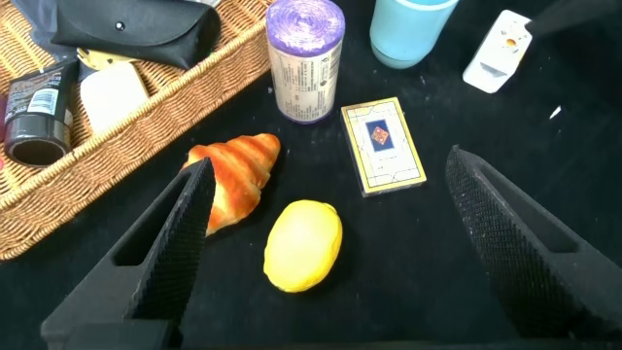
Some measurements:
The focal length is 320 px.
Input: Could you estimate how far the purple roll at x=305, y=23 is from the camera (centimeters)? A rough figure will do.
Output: 25
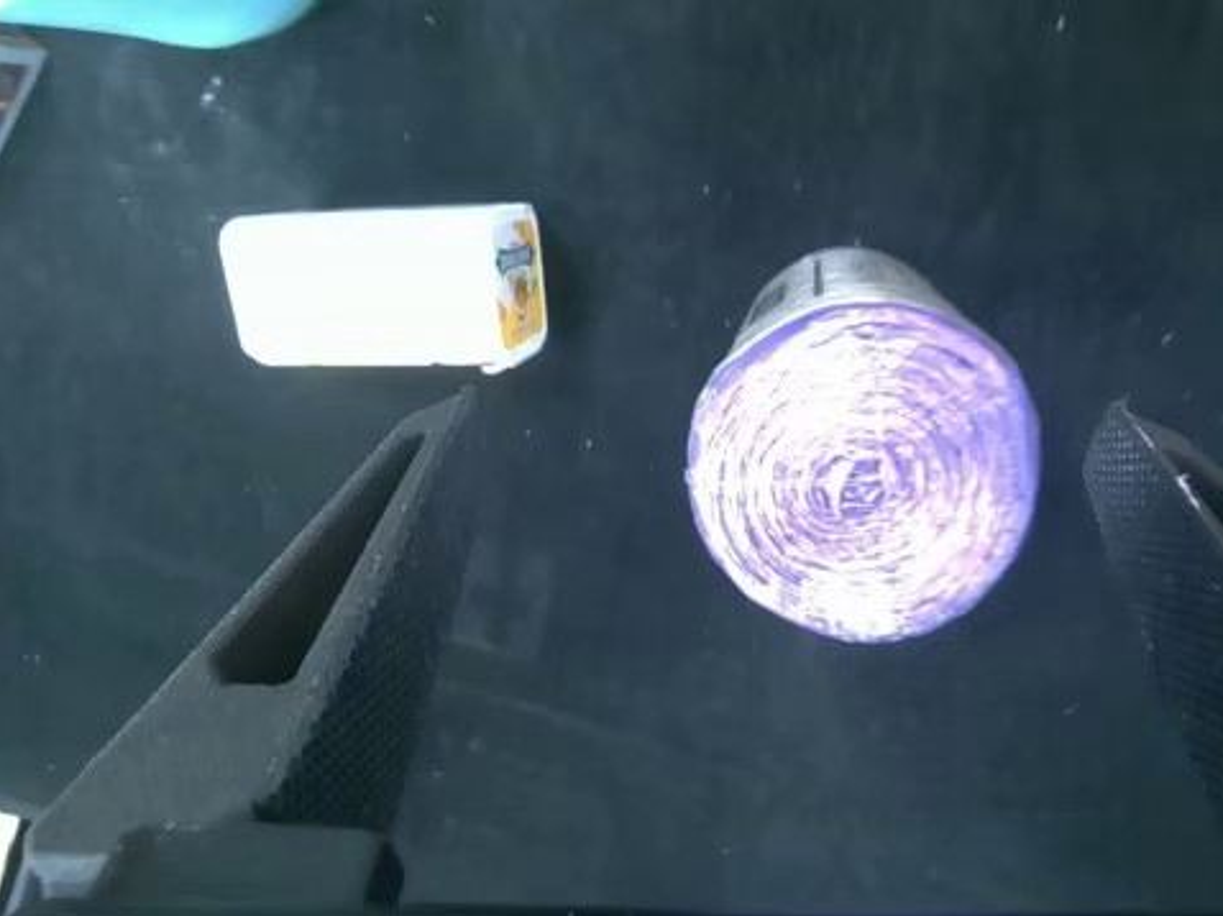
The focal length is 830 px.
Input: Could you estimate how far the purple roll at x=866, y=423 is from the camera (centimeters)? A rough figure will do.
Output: 14
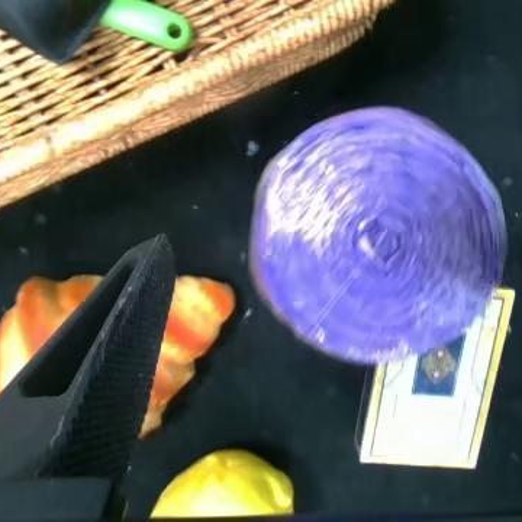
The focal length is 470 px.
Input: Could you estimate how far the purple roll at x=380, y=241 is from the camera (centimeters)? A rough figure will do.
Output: 11
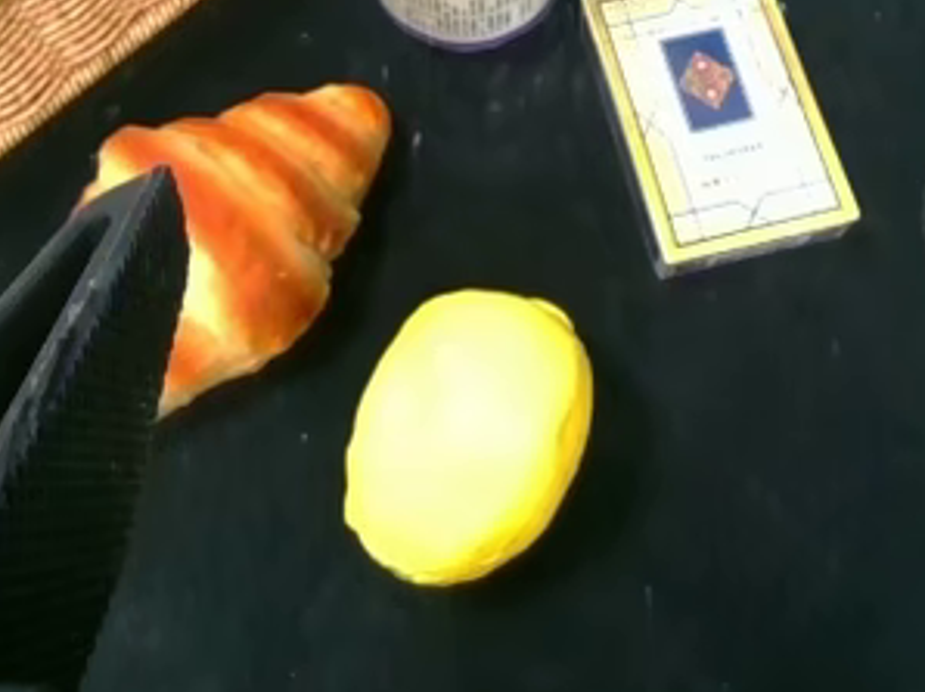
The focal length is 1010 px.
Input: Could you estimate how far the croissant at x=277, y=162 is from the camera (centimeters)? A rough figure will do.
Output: 29
